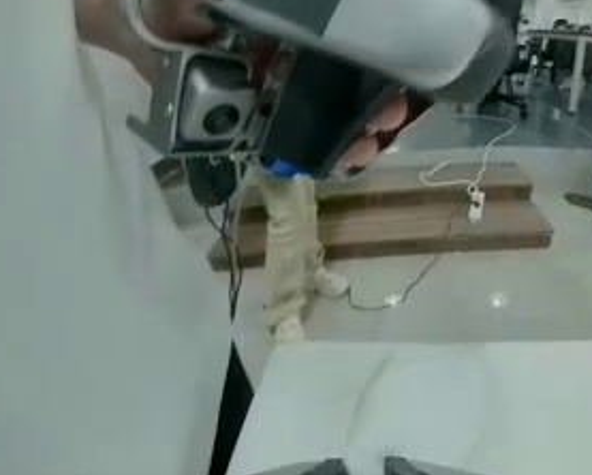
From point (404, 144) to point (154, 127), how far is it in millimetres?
2206

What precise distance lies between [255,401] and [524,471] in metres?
0.15

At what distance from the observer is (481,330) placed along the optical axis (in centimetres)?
102.8

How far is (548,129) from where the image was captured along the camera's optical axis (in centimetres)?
194.8

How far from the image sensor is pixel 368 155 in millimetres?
142

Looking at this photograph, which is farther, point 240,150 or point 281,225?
point 281,225

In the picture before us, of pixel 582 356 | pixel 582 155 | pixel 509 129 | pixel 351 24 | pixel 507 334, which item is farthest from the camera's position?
pixel 509 129

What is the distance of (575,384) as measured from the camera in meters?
0.12

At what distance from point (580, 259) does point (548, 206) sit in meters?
0.51

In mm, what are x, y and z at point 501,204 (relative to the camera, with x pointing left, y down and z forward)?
(-1057, -214, 1499)

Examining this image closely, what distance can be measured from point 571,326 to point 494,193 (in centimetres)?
83.8

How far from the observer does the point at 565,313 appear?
0.97m

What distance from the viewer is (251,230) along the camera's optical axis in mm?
1881

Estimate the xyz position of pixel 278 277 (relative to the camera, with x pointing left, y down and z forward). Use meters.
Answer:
(0.063, 0.138, 1.154)

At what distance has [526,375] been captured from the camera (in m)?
0.13

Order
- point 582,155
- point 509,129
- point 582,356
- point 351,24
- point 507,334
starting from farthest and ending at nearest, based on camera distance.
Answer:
point 509,129
point 582,155
point 507,334
point 582,356
point 351,24

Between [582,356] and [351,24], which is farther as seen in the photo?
[582,356]

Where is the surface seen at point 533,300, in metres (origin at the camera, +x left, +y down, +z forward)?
(-0.951, 0.223, 1.065)

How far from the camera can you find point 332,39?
87 mm

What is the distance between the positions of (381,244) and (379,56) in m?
1.45

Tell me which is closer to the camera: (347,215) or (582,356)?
(582,356)

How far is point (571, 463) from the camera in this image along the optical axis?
87 millimetres

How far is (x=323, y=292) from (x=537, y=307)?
895 mm
